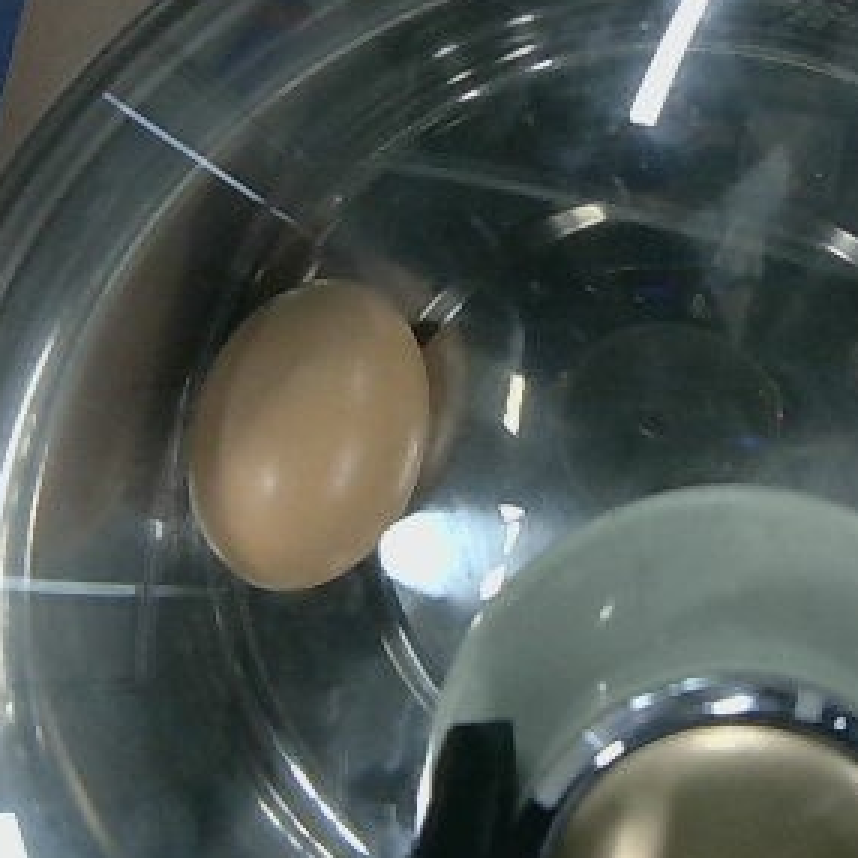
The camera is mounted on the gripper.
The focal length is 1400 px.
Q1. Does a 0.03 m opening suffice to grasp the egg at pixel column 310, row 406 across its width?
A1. no

